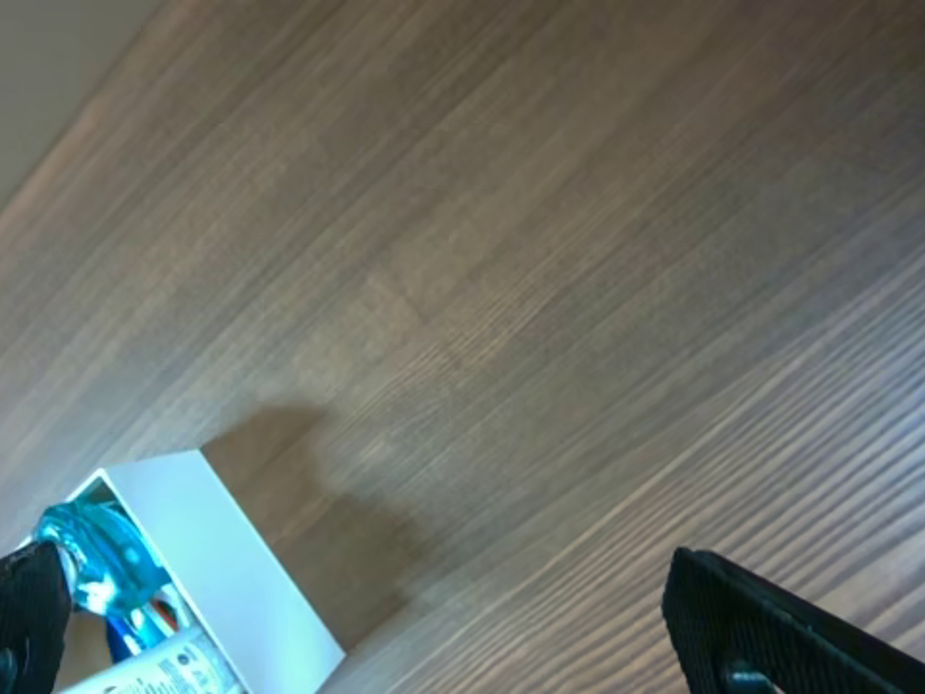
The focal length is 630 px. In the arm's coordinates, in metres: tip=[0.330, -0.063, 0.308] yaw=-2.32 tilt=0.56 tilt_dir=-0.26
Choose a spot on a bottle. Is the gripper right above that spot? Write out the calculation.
Bottle: pixel (89, 550)
Going straight down, the gripper lands at: (523, 428)
Gap right in the image ≈ -0.227 m
Gap up in the image ≈ -0.065 m
Image right, in the arm's axes = (cos(yaw), sin(yaw)) = (cos(-2.32), sin(-2.32)) = (-0.681, -0.732)
Image up, in the arm's axes = (-sin(yaw), cos(yaw)) = (0.732, -0.681)
Move = gap right × image right + gap up × image up = -0.227 × (-0.681, -0.732) + (-0.065) × (0.732, -0.681) = (0.107, 0.210) m
Goal = tip + move = (0.330, -0.063) + (0.107, 0.210) = (0.437, 0.147) m
Distance to move = √(0.107² + 0.210²) = 0.236 m
Lined up (within 0.02 m)? 0.236 ≥ 0.02, so no
